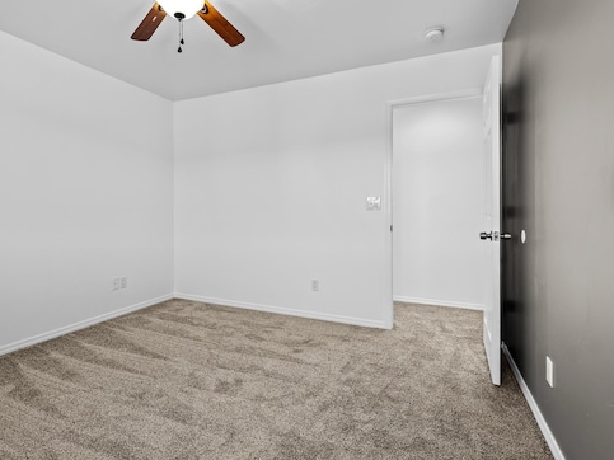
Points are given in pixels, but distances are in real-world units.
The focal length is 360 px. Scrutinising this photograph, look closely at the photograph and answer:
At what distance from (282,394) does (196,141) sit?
3.16 m

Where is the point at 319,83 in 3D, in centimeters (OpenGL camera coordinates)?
(12, 151, -366)

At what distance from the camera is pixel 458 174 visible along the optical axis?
4.18m

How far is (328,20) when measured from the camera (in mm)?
2575

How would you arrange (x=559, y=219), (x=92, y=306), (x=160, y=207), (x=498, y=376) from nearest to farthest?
(x=559, y=219), (x=498, y=376), (x=92, y=306), (x=160, y=207)

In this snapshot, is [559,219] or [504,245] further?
[504,245]

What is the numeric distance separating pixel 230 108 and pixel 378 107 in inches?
66.7

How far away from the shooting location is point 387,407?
6.90 ft

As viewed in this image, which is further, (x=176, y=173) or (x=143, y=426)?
(x=176, y=173)

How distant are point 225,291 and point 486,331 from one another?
8.77 ft

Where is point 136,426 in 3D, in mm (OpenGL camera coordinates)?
(-894, -1023, -1824)

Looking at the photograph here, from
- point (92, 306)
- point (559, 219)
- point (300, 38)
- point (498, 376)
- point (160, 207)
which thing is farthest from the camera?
point (160, 207)

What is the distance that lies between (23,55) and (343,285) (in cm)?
345

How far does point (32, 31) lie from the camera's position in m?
2.55

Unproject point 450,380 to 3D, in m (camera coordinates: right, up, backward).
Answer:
(0.92, -0.98, -2.44)

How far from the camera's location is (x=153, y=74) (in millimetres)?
3450

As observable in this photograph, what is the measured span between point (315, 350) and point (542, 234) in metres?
1.77

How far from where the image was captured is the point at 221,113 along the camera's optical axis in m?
4.11

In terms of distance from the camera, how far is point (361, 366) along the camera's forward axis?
104 inches

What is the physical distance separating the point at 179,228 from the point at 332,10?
119 inches

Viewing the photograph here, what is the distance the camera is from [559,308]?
1.68 meters

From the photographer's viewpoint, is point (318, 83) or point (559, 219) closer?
point (559, 219)

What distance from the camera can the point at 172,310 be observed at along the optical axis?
12.7 ft
